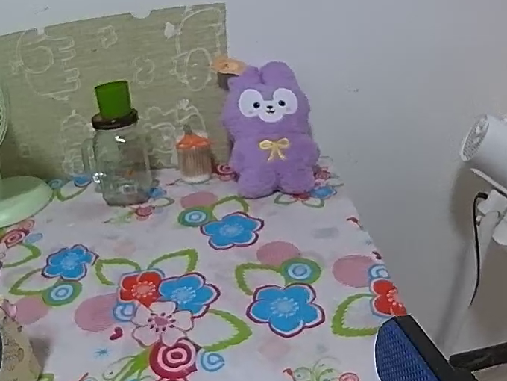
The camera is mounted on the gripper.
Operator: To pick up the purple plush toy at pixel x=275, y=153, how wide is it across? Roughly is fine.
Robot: Approximately 12 centimetres.
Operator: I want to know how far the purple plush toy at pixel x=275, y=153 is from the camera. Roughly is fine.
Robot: Estimated at 67 centimetres.
